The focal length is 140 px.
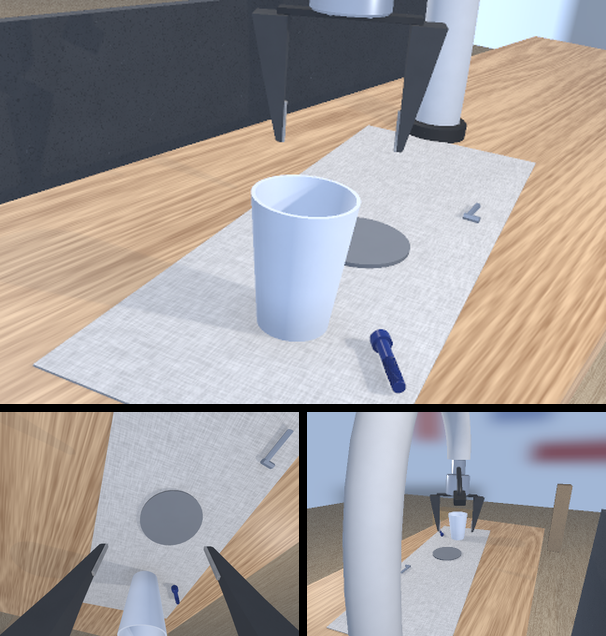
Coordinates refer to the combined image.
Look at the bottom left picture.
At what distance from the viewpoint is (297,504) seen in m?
0.220

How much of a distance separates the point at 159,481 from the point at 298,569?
166.8 centimetres

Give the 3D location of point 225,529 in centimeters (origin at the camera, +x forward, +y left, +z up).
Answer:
(24.3, -13.2, -0.8)

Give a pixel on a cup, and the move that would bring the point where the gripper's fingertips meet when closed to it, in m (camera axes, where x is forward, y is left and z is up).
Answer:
[143,608], offset (0.074, 0.016, -0.111)

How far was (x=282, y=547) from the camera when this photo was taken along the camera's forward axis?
0.264 m

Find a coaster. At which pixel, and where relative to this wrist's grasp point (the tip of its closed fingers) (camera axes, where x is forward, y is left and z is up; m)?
(171,517), offset (0.077, -0.029, 0.034)

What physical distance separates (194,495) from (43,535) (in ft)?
0.897

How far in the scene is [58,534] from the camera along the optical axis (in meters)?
0.255

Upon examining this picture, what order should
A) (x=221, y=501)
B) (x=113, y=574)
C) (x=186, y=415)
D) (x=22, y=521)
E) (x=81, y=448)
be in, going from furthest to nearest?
(x=113, y=574) → (x=22, y=521) → (x=221, y=501) → (x=81, y=448) → (x=186, y=415)

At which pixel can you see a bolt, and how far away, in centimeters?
[175, 594], 32.1 centimeters

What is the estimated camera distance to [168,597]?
349 mm

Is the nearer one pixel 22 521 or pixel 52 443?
pixel 52 443

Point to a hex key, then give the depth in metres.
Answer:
(275, 449), 0.174 metres

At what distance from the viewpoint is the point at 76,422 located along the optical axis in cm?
16.9

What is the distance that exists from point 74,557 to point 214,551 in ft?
0.862

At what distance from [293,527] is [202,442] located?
0.221 m

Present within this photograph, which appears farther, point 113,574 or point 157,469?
point 113,574

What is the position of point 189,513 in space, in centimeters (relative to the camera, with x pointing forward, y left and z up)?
(22.4, -6.3, 1.7)

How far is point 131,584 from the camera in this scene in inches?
11.08

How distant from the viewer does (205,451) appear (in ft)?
0.597

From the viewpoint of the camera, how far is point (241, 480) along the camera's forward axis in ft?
0.658
